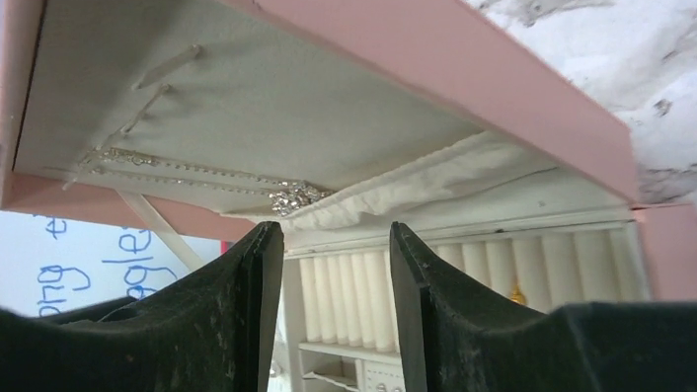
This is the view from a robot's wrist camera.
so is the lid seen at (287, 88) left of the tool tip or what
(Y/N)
Y
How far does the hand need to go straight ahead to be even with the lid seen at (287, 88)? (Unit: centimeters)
1.2 cm
